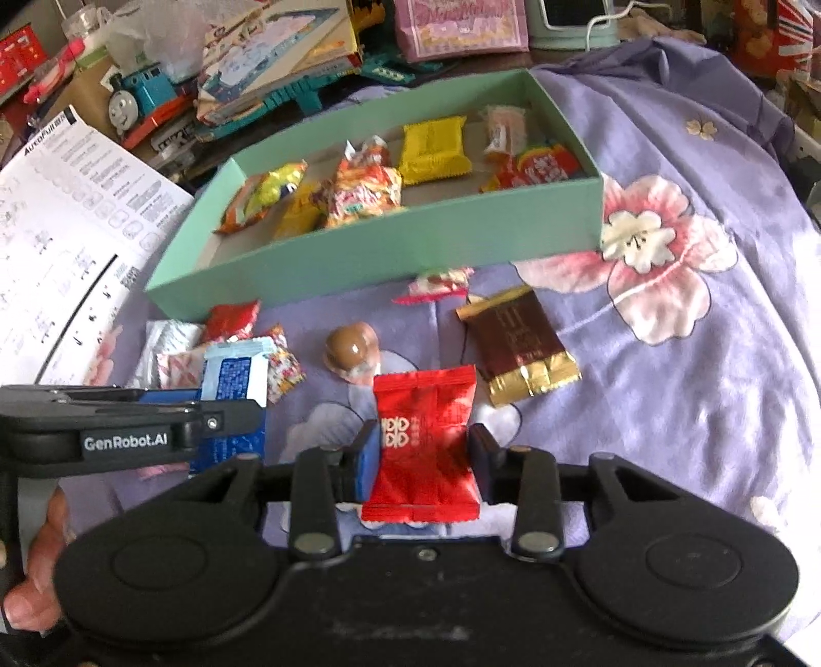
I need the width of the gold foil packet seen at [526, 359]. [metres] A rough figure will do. ~0.04 metres.
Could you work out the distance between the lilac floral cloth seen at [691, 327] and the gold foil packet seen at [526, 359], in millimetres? ~104 millimetres.
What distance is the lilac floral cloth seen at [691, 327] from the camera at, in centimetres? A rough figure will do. ~18 centimetres.
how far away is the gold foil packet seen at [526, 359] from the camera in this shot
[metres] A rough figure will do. ~0.19 metres.
